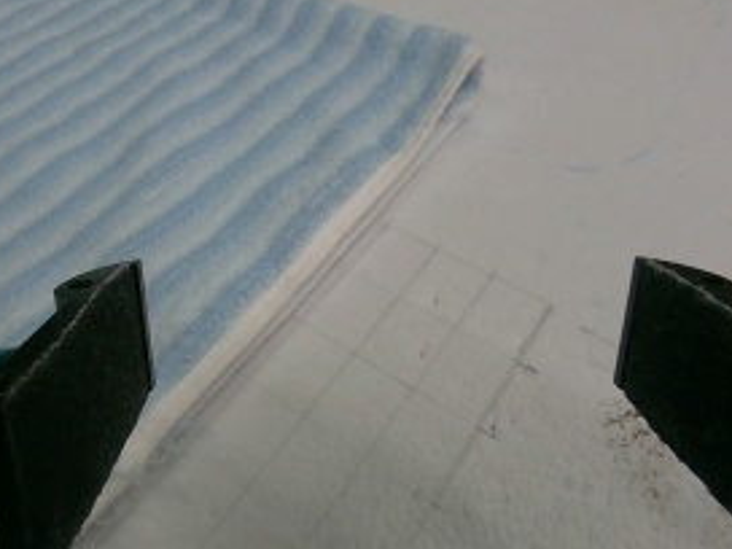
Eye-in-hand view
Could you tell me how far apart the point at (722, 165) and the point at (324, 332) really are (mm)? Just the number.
160

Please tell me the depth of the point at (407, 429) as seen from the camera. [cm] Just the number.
15.4

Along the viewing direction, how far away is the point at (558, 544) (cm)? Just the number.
13.8

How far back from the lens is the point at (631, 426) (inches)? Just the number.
6.2

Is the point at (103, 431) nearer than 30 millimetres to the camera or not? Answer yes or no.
no

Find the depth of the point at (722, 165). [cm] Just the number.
22.1

